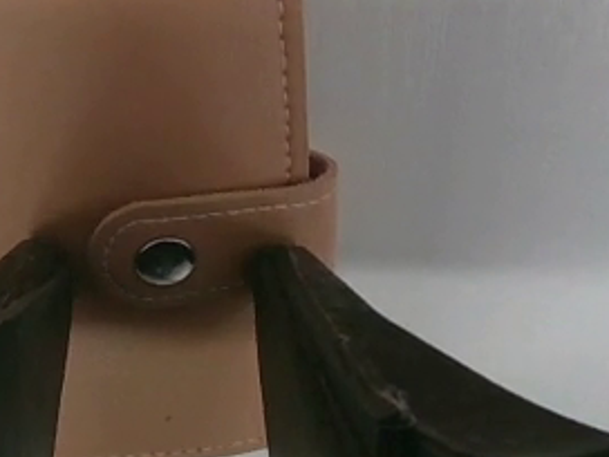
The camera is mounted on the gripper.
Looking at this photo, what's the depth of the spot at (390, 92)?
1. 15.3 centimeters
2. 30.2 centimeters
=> 1. 15.3 centimeters
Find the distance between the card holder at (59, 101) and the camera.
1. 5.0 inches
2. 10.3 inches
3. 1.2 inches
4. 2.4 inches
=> 1. 5.0 inches
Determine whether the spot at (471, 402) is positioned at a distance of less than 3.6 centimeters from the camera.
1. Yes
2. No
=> 2. No
